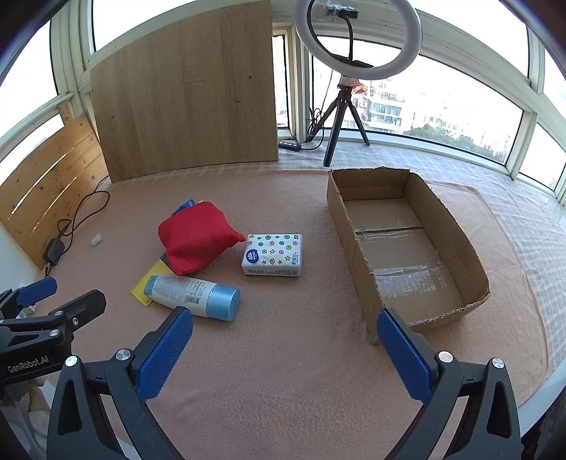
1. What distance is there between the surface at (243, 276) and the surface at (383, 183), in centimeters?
28.8 cm
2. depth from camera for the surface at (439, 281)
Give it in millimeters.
254 mm
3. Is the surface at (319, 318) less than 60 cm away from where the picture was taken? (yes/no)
yes
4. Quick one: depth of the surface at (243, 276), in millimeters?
292 mm
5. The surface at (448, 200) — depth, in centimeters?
37.9 cm
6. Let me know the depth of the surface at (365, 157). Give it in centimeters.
49.7 cm
